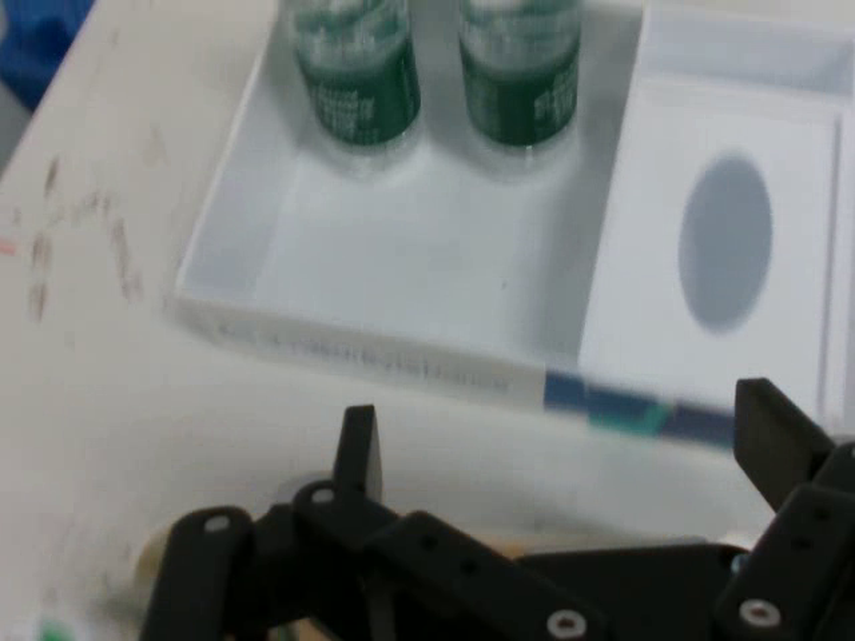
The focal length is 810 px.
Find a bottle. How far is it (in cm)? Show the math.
Pixel: (352, 43)
Edge pixels: (307, 90), (416, 75)
Size in pixels = √((416 - 307)² + (90 - 75)²) = 110 px
Actual size ≈ 5.6 cm
Depth = focal length · actual size / size in pixels = 810 · 5.6 / 110 = 41.2 cm
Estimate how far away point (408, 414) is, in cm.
43.2
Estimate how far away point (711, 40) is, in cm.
41.9
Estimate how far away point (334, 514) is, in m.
0.13
